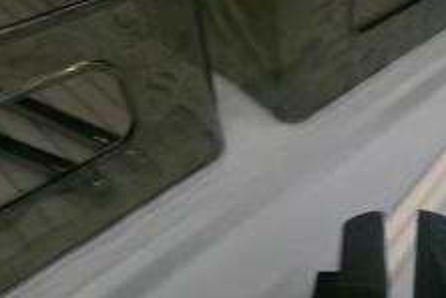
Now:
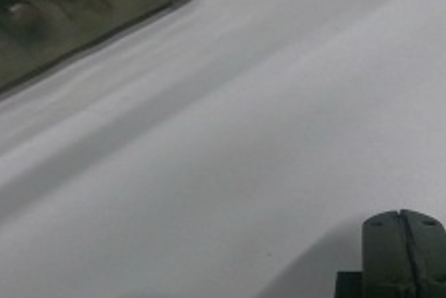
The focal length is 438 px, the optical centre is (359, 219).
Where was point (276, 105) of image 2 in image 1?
[285, 232]
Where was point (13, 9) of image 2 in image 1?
[96, 183]
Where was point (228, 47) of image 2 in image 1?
[247, 190]
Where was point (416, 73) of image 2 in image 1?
[393, 197]
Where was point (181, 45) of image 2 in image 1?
[212, 192]
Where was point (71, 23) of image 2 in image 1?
[135, 187]
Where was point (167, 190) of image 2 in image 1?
out of view
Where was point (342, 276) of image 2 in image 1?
on the gripper
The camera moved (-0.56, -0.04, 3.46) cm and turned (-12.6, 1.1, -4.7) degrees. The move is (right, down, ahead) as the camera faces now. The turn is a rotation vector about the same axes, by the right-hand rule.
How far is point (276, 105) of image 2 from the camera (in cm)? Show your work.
Same point in image 1: (285, 232)
Lens distortion: small
With the camera's turn undone = (285, 232) rotated by (12.6, -1.1, 4.7) degrees = (278, 128)
Parallax in y = 128 - 105 = 23 px
Pixels from centre = 128 - 219 = -91 px
Depth = (focal length * move down - pixels from centre * move ahead) / parallax = (438 * (-0.04) - (-91) * 3.46) / 23 = (-17.52 - (-314.86)) / 23 = 297.34 / 23 = 12.9 cm
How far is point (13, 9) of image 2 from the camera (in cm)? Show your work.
Same point in image 1: (96, 183)
Lens distortion: too large to triangulate
Estimated depth: about 10.1 cm
